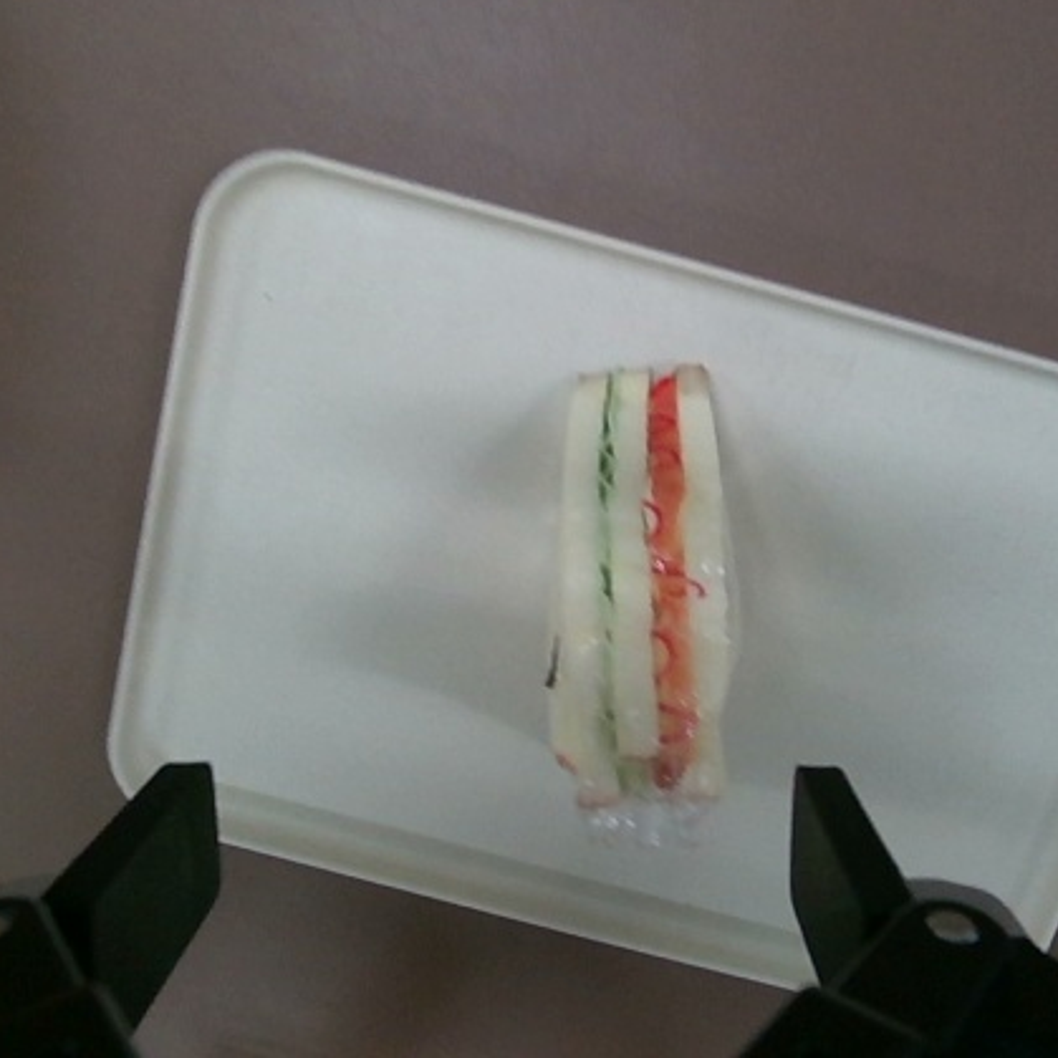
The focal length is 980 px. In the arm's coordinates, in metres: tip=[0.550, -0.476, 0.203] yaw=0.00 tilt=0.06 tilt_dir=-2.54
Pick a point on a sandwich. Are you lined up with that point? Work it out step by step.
Sandwich: pixel (650, 594)
Where the gripper would land: (567, 533)
Error right in the image ≈ 0.026 m
Error up in the image ≈ -0.015 m
Image right, in the arm's axes = (cos(yaw), sin(yaw)) = (cos(0.00), sin(0.00)) = (1.000, 0.000)
Image up, in the arm's axes = (-sin(yaw), cos(yaw)) = (0.000, 1.000)
Move = error right × image right + error up × image up = 0.026 × (1.000, 0.000) + (-0.015) × (0.000, 1.000) = (0.026, -0.015) m
New position = tip + move = (0.550, -0.476) + (0.026, -0.015) = (0.576, -0.491) m
Length of the move = √(0.026² + (-0.015)²) = 0.030 m
Lined up (within 0.02 m)? 0.030 ≥ 0.02, so no
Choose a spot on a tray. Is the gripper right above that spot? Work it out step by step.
Tray: pixel (352, 481)
Where the gripper would land: (567, 533)
Error right in the image ≈ -0.082 m
Error up in the image ≈ 0.007 m
Image right, in the arm's axes = (cos(yaw), sin(yaw)) = (cos(0.00), sin(0.00)) = (1.000, 0.000)
Image up, in the arm's axes = (-sin(yaw), cos(yaw)) = (0.000, 1.000)
Move = error right × image right + error up × image up = -0.082 × (1.000, 0.000) + 0.007 × (0.000, 1.000) = (-0.082, 0.007) m
New position = tip + move = (0.550, -0.476) + (-0.082, 0.007) = (0.468, -0.469) m
Length of the move = √((-0.082)² + 0.007²) = 0.082 m
Lined up (within 0.02 m)? 0.082 ≥ 0.02, so no
